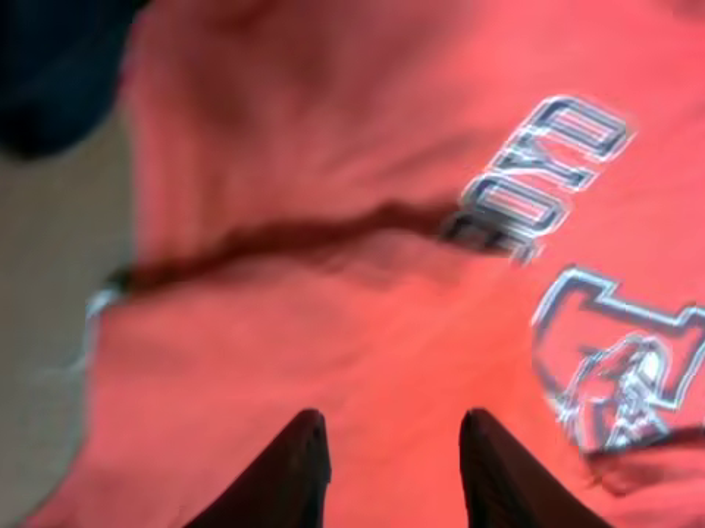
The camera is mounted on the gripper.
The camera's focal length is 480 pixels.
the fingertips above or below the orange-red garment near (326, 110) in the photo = below
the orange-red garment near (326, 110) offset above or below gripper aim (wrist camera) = 1.8 inches up
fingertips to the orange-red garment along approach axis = 4.7 inches
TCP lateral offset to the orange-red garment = 1.0 inches to the left
